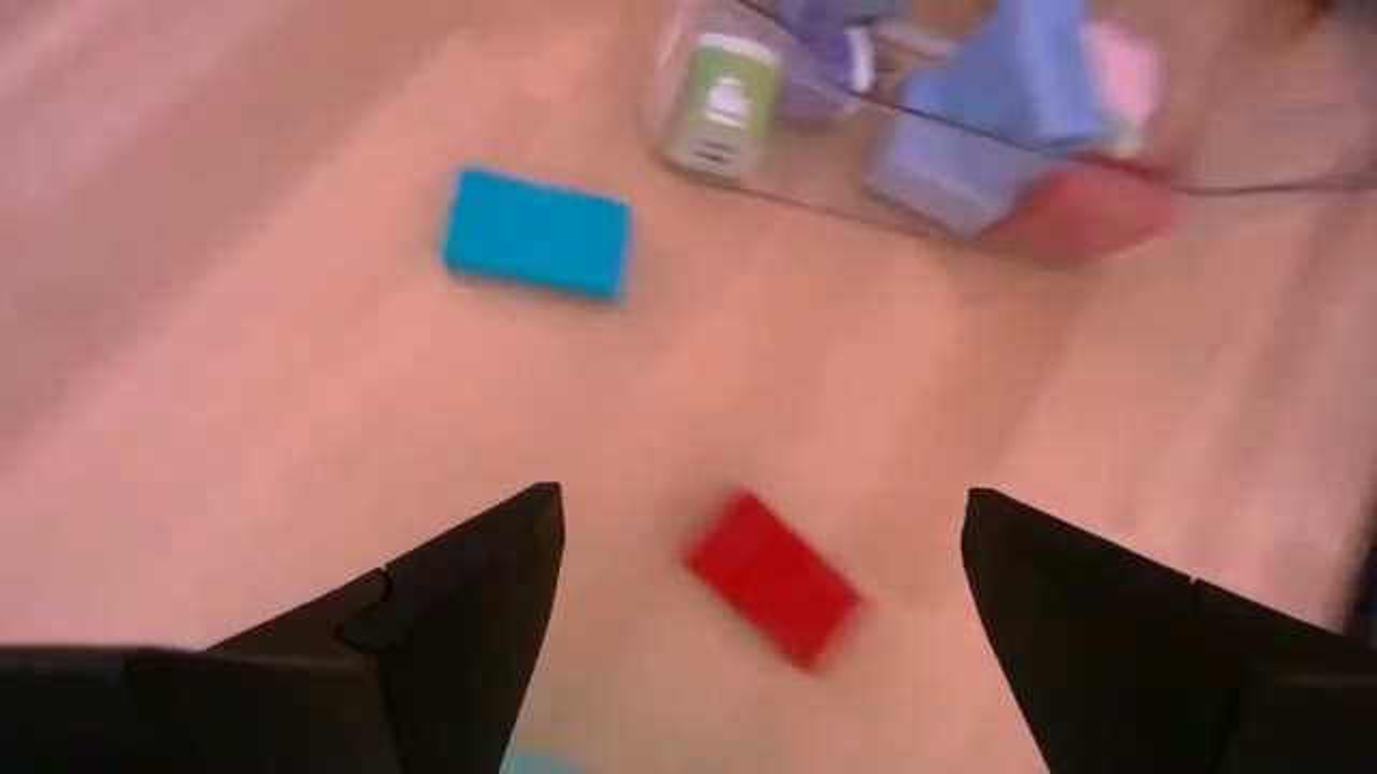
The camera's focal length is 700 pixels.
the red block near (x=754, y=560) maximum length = 2 in.
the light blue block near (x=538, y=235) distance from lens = 10 in.
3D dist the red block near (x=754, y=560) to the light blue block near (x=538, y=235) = 5 in.
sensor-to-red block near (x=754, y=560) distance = 10 in.
